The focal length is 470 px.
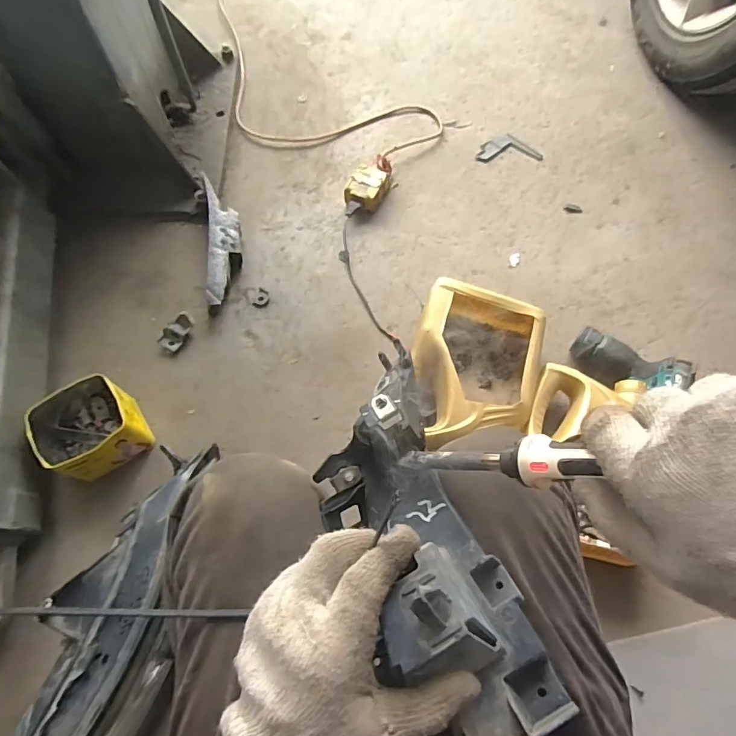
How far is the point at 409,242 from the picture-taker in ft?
3.22

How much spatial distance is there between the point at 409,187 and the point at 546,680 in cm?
96.9

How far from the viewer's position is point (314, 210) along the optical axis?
3.387 feet

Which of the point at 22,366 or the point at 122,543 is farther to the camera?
the point at 22,366

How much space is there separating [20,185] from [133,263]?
0.20 m

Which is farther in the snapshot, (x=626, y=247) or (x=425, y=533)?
(x=626, y=247)

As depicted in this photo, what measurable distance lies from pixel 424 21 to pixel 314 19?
0.28 m

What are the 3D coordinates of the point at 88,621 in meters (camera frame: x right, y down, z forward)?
(-0.330, 0.305, 0.561)

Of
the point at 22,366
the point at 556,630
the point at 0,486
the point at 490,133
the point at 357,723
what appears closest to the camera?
the point at 357,723

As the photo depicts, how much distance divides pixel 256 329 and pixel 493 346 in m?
0.44

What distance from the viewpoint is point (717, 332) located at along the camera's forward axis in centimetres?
87.0

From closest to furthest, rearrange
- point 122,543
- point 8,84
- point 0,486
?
point 122,543 < point 0,486 < point 8,84

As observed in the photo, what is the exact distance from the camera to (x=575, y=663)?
0.29 metres

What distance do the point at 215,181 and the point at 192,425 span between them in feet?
1.77

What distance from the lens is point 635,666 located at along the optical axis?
2.070ft

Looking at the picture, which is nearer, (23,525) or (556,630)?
(556,630)

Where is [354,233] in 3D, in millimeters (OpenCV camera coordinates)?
(-22, -265, 994)

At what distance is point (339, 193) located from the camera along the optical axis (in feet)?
3.44

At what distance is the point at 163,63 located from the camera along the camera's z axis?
105.3 cm

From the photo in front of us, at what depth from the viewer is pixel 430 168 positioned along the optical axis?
42.13 inches

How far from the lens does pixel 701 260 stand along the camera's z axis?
0.93 meters

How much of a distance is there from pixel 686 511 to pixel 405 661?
6.07 inches

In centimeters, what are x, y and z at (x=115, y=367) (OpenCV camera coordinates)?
(-44.4, 0.5, 87.7)
